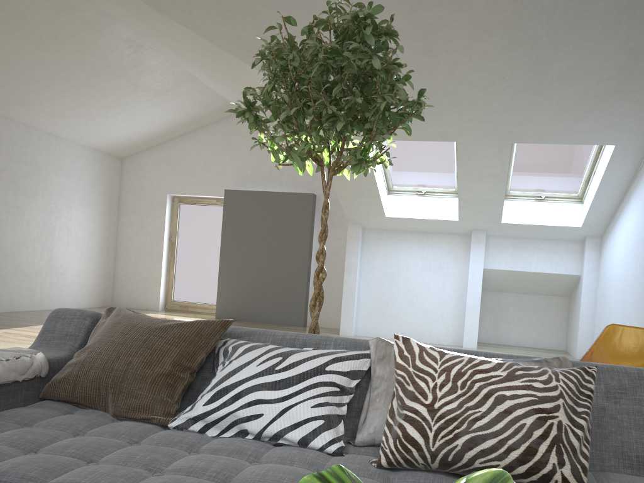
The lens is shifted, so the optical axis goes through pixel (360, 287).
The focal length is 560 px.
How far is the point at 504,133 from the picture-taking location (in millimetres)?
5936

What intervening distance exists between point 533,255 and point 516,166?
1.51 metres

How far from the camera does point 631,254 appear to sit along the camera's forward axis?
621cm

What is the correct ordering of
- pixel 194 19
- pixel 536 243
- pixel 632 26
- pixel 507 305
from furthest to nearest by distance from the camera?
pixel 507 305 > pixel 536 243 > pixel 194 19 > pixel 632 26

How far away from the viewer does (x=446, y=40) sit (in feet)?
16.0

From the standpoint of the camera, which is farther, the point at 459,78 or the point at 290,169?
the point at 290,169

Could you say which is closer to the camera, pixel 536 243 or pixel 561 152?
pixel 561 152

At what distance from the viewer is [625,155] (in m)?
5.98

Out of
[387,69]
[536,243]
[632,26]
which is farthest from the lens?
[536,243]

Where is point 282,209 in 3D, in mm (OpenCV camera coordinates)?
(-1317, -1320, 9434)

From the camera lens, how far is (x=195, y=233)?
10352 mm

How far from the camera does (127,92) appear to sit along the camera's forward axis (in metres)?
8.18

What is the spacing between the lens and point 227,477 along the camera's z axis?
4.33 feet

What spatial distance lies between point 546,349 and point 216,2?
6675 millimetres

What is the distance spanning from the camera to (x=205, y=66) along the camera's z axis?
22.6 feet

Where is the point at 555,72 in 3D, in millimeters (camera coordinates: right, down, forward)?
(1756, -1943, 5027)

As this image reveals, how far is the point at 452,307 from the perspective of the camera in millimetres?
8305

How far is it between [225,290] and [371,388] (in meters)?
8.30

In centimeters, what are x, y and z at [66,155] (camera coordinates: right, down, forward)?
(-477, -216, 907)

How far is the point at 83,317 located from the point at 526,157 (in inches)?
235

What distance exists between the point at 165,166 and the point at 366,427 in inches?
382

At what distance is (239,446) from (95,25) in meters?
6.70

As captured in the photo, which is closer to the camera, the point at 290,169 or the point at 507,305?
the point at 507,305
